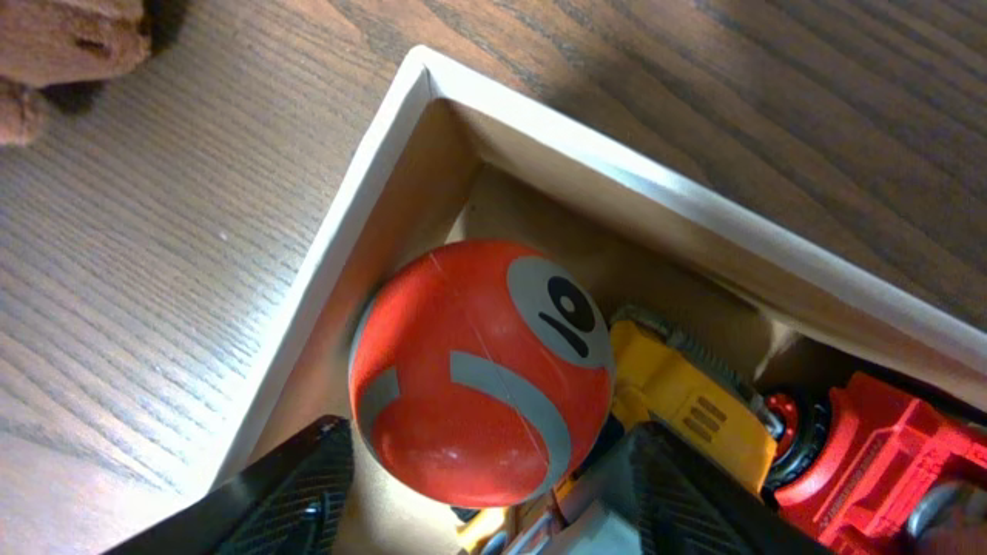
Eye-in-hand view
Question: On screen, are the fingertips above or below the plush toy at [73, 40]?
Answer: below

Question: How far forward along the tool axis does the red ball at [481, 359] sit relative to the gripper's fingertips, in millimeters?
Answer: 7 mm

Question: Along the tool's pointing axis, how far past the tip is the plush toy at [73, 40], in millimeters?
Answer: 85 mm

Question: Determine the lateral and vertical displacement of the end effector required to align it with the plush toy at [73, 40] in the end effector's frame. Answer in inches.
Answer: left 4.7 in; up 2.9 in

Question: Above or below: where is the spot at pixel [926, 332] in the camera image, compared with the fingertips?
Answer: above

